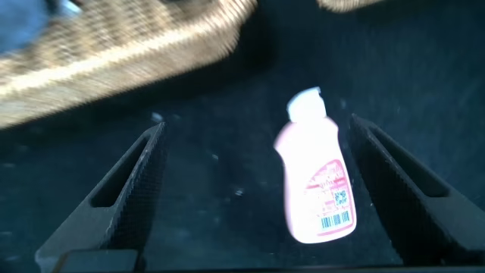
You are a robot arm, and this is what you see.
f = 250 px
What's the actual width across the pink bottle?
(A) 45 mm
(B) 20 mm
(C) 9 mm
Answer:
(A) 45 mm
Tell me how long the pink bottle is, end to end.
(A) 176 mm
(B) 74 mm
(C) 114 mm
(D) 270 mm
Answer:
(C) 114 mm
Can you tell how far the pink bottle is from the camera?
(A) 589 mm
(B) 186 mm
(C) 331 mm
Answer:
(B) 186 mm
